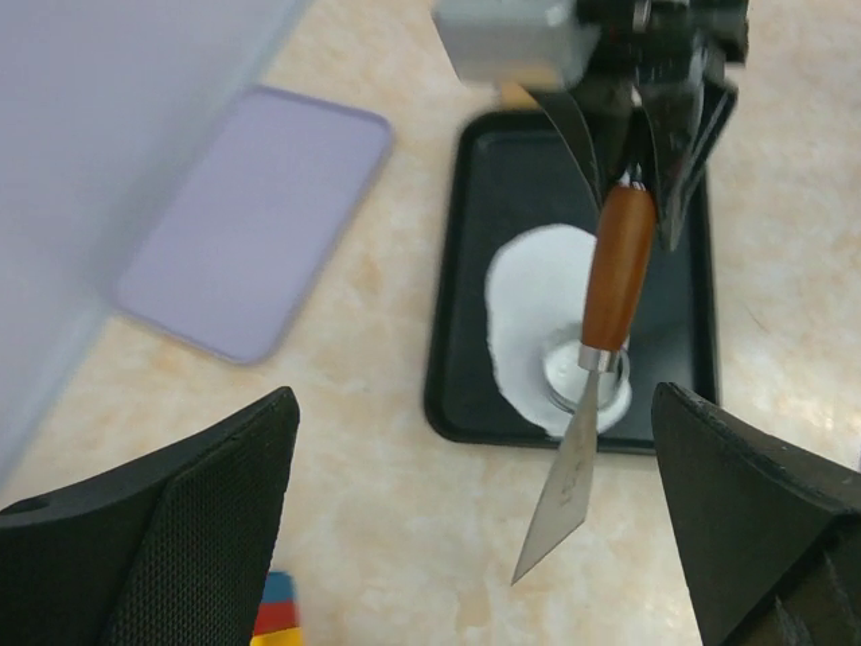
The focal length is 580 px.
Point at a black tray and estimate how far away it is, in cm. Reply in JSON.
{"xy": [518, 194], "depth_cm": 58.1}
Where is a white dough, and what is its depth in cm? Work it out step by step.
Pixel: (538, 268)
Endpoints: (519, 414), (545, 226)
Apparent size = sqrt((545 - 519)^2 + (414 - 226)^2) = 190 px
Physical size ≈ 17.7 cm
Depth = focal length * physical size / apparent size = 580 * 17.7 / 190 = 54.0 cm
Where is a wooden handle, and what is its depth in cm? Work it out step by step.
Pixel: (626, 229)
Endpoints: (597, 347), (636, 189)
Apparent size = sqrt((636 - 597)^2 + (347 - 189)^2) = 163 px
Physical size ≈ 7.5 cm
Depth = focal length * physical size / apparent size = 580 * 7.5 / 163 = 26.7 cm
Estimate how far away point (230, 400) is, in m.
0.544
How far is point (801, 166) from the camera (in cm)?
54.4
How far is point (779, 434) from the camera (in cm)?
45.8
